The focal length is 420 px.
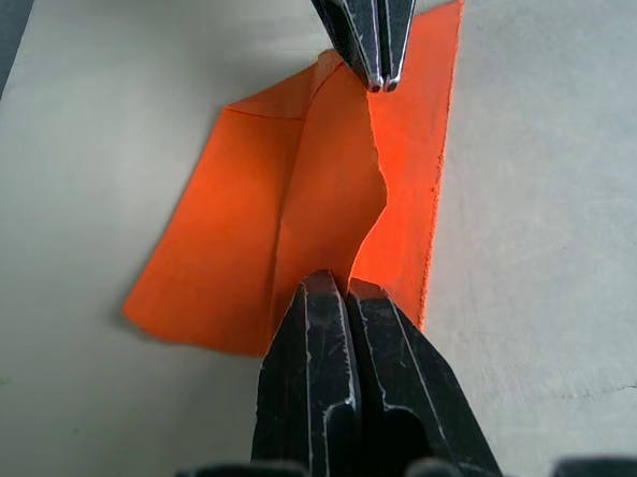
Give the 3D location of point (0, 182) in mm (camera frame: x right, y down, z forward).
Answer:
(-103, -18, 132)

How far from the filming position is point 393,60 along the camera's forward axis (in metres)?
0.094

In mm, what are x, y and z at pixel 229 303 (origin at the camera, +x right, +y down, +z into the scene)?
(-23, 17, 107)

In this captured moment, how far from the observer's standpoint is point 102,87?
151 millimetres

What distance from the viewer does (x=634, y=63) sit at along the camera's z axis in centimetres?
13.7

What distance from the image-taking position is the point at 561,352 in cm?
9.6

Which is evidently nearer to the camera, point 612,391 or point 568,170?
point 612,391

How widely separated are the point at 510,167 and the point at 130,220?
112 mm

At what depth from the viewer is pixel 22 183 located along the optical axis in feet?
0.431

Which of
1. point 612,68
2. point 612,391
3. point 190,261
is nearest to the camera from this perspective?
point 612,391

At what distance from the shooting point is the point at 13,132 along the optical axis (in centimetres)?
14.2

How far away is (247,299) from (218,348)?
0.014 m

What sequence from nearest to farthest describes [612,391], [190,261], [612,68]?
[612,391]
[190,261]
[612,68]

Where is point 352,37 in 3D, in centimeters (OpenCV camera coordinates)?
(0.8, -4.5, 9.4)

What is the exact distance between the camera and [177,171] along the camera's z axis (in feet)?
0.426

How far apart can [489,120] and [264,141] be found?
0.230 feet

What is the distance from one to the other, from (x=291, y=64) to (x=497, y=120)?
73mm

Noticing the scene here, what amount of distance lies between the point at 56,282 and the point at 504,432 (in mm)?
118

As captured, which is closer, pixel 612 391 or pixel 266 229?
pixel 612 391

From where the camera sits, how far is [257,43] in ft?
0.514

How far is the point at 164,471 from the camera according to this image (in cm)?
8.9

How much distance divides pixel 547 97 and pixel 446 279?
0.241ft
